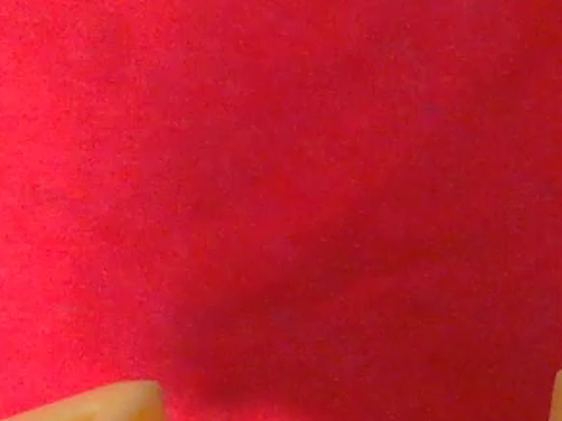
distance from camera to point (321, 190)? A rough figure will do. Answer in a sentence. The distance between the camera and point (321, 190) comes out to 11 cm.
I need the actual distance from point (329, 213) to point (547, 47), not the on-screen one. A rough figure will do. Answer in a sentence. The real-world distance between point (329, 213) and point (547, 47) is approximately 4 cm.
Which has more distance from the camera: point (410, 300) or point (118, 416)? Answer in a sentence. Of point (118, 416) and point (410, 300), the one farther from the camera is point (410, 300).
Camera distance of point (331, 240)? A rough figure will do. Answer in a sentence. Point (331, 240) lies at roughly 11 cm from the camera.
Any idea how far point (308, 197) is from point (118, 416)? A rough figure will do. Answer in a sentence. Measured point to point, point (308, 197) and point (118, 416) are 4 cm apart.
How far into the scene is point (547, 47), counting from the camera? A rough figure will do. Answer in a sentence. In camera coordinates, point (547, 47) has a depth of 10 cm.
